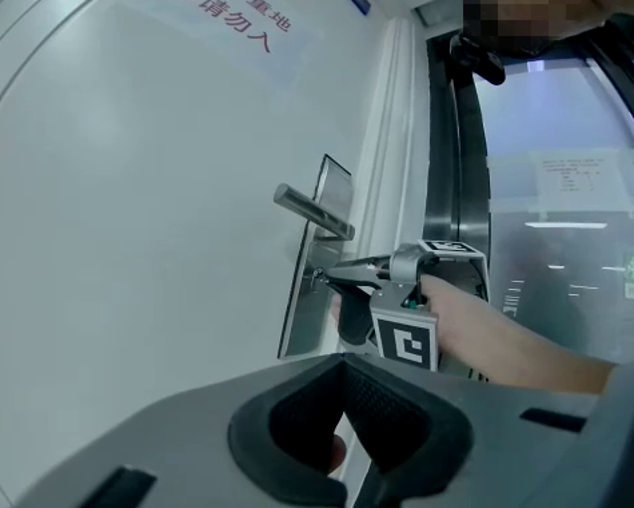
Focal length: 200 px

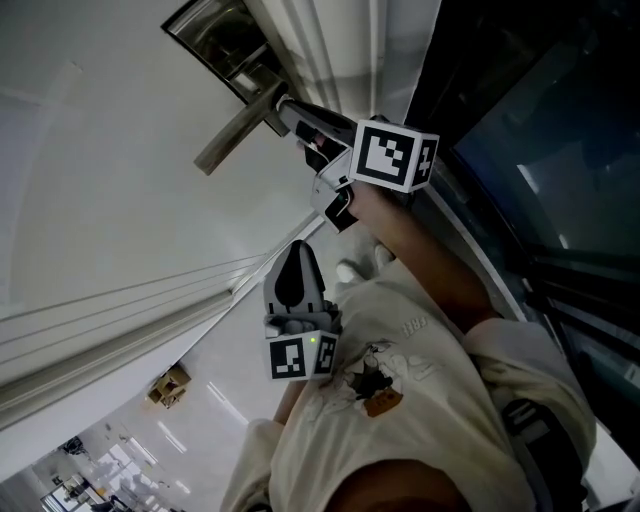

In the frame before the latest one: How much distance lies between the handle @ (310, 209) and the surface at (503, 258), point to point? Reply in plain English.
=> Around 62.5 centimeters, point to point.
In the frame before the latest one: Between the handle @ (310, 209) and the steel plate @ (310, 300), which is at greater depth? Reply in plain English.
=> the steel plate
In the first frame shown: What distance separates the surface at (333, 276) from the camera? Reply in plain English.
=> The surface at (333, 276) sits about 26.2 centimeters away.
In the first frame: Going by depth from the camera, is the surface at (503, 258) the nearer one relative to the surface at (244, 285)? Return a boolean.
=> False
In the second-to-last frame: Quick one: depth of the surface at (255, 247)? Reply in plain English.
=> Maybe 25.7 centimeters.
